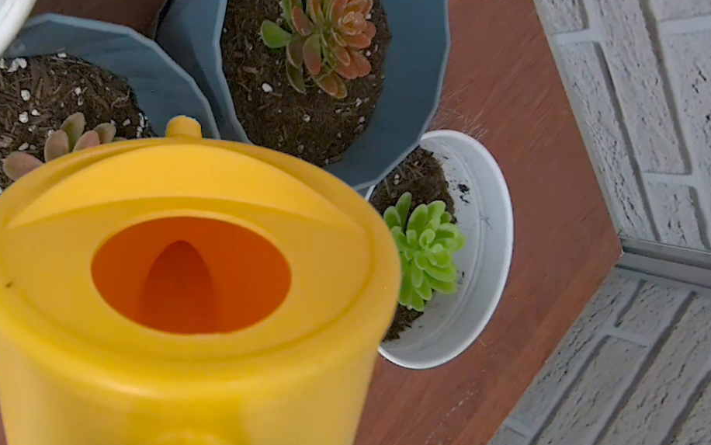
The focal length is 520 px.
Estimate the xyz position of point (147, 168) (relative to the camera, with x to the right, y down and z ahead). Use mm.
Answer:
(-46, -11, 109)

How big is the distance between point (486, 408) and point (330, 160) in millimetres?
405

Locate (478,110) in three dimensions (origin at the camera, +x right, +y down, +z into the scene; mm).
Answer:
(102, -97, 540)

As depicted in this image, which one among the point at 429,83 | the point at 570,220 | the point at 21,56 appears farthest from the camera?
the point at 570,220

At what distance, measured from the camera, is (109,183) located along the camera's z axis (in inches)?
4.07

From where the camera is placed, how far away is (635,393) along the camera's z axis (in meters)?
0.661

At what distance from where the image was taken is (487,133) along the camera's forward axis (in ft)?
1.818

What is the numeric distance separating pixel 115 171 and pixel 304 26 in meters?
0.180

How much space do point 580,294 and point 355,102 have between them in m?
0.474

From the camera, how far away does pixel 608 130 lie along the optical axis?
675mm

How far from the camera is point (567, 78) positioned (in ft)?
2.131

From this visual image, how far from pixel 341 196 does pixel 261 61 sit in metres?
0.175

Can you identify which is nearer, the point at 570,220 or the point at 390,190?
the point at 390,190

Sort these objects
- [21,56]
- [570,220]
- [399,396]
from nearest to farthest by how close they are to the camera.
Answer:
[21,56], [399,396], [570,220]

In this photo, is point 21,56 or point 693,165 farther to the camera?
point 693,165

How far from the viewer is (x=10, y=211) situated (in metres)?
0.087

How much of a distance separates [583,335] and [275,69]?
56.8 cm

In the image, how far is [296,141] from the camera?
287mm

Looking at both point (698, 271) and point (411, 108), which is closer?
point (411, 108)

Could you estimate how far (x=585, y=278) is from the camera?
70.1cm

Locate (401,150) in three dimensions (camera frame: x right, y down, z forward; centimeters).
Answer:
(2.0, -3.6, 29.7)

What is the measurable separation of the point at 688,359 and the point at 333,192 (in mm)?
652

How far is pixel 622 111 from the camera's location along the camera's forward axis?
2.119 ft
